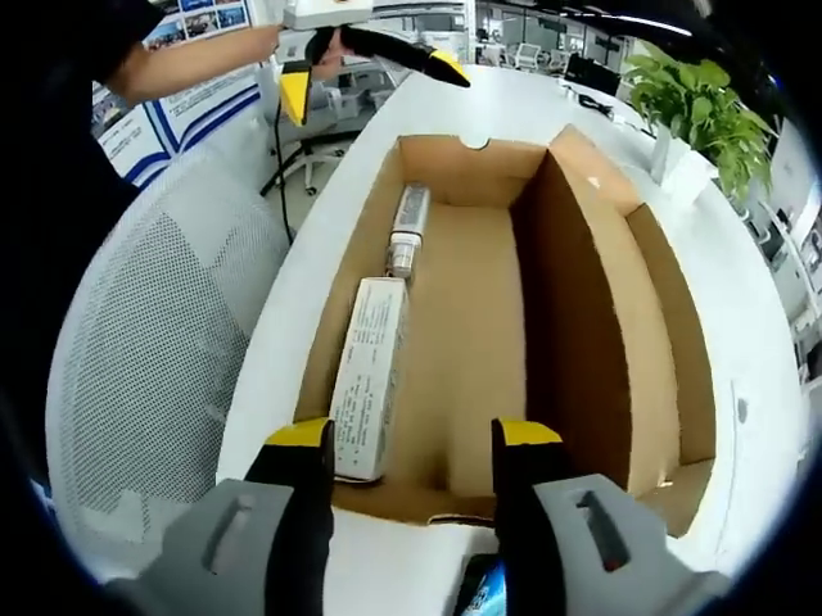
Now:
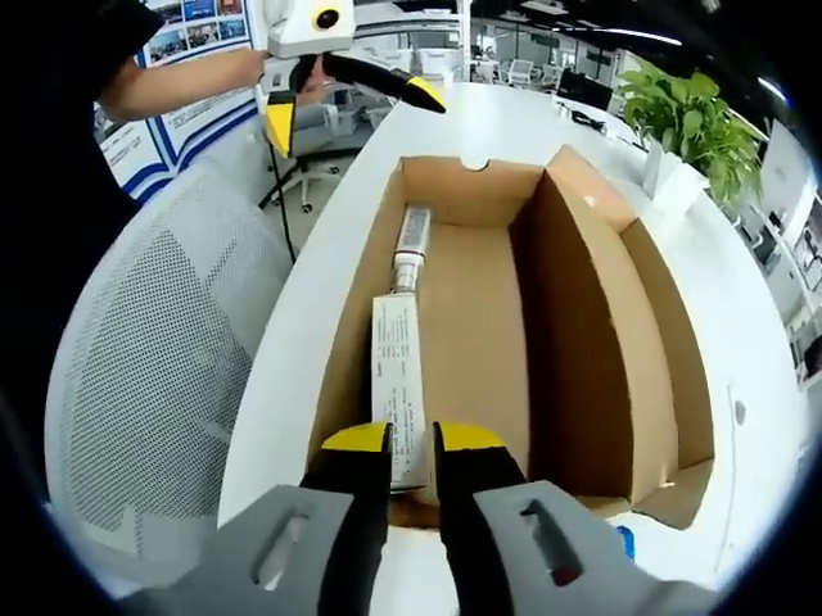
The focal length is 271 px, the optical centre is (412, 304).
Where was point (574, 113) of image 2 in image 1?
[581, 97]
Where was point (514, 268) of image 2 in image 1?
[515, 250]
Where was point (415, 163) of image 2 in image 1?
[413, 142]
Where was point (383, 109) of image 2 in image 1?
[387, 91]
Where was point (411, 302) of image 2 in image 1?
[399, 286]
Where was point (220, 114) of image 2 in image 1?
[221, 101]
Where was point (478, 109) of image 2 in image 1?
[482, 90]
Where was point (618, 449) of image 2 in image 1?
[616, 447]
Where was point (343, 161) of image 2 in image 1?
[347, 143]
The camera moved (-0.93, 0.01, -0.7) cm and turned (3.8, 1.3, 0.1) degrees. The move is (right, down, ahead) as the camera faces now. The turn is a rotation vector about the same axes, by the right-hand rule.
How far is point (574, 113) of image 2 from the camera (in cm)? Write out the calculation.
Same point in image 1: (581, 97)
Lens distortion: too large to triangulate
Depth by eye ~ 65.3 cm
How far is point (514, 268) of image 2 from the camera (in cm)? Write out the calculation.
Same point in image 1: (515, 250)
Lens distortion: small
With the camera's turn undone = (515, 250) rotated by (-3.8, -1.3, -0.1) degrees = (507, 269)
Parallax in x = 507 - 514 = -7 px, too small to triangulate
Depth by eye ~ 26.8 cm
